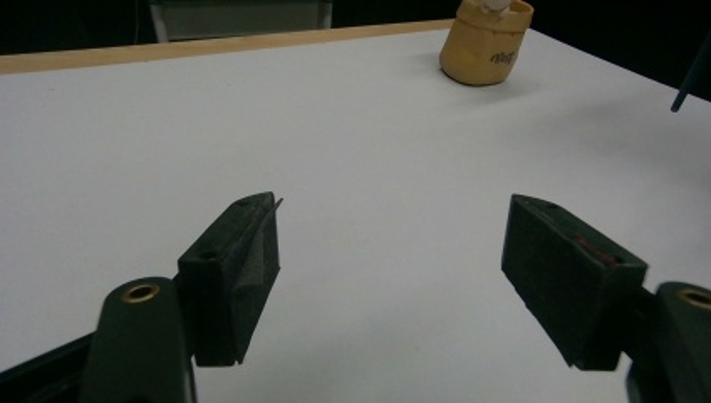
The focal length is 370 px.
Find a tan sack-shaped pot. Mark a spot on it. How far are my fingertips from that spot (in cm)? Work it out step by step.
Where the fingertips would meet: pixel (386, 226), depth ≈ 11.4 cm
Tan sack-shaped pot: pixel (480, 51), depth ≈ 38.0 cm
Forward = object depth - fingertip depth = 38.0 - 11.4 = 26.6 cm
Right of the fingertips ≈ 12.1 cm
Down from the fingertips ≈ -16.5 cm
Straight-line distance = sqrt(forward^2 + right^2 + down^2) = sqrt(26.6^2 + 12.1^2 + (-16.5)^2) = 33.6 cm
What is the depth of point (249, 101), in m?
0.32
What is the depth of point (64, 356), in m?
0.06
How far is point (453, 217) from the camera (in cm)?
24.5
